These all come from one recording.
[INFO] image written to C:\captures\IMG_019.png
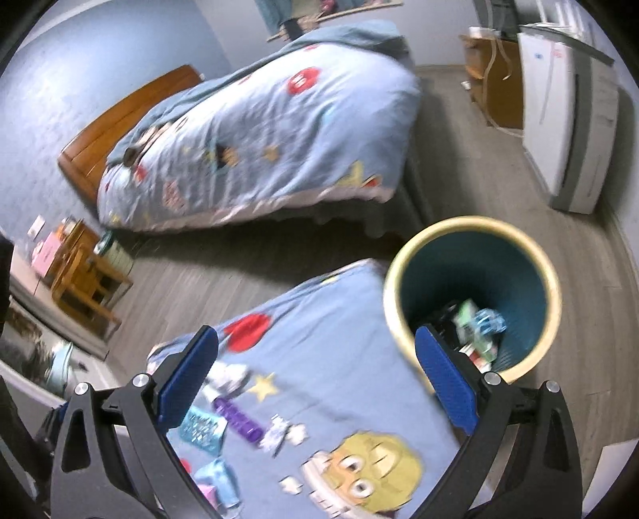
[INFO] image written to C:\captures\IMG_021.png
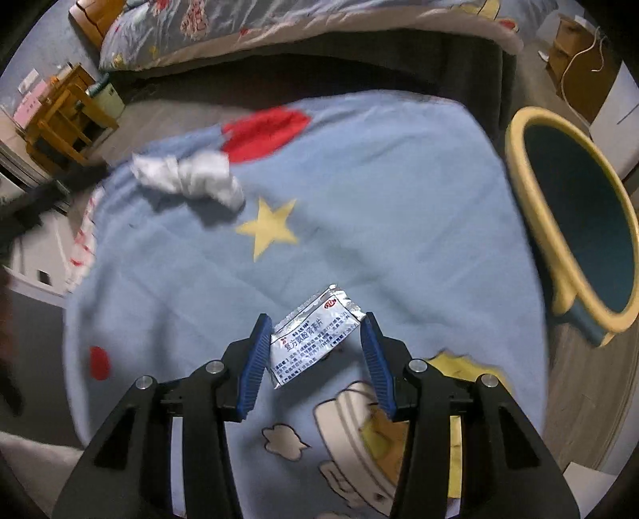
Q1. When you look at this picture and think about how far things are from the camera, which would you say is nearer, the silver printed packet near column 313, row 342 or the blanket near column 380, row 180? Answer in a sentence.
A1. The nearer one is the silver printed packet.

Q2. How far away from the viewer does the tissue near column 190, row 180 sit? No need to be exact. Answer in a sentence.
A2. That's 7 inches.

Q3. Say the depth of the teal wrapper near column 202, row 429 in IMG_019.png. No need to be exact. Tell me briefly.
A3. Approximately 12 inches.

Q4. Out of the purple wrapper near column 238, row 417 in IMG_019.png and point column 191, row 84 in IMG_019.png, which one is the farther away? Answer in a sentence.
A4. It would be point column 191, row 84 in IMG_019.png.

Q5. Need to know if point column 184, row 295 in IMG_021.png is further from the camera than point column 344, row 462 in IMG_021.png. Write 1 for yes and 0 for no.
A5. 1

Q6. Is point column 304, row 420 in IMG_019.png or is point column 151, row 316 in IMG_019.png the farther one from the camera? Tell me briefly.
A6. Point column 151, row 316 in IMG_019.png.

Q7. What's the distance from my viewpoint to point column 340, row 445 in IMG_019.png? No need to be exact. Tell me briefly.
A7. Maybe 10 inches.

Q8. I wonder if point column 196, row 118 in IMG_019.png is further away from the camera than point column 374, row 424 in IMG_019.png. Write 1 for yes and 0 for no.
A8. 1

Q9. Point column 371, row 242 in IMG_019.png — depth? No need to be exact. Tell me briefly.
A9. Roughly 29 inches from the viewpoint.

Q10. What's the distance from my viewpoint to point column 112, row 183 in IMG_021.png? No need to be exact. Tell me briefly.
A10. Around 9 inches.

